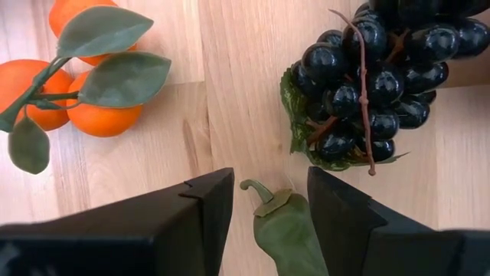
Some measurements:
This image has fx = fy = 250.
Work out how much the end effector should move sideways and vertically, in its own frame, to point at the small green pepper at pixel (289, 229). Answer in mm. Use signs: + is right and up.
[+13, -38]

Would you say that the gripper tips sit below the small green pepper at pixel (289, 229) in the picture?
no

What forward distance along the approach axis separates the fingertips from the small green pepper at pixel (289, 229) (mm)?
13

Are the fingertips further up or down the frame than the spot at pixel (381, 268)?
up

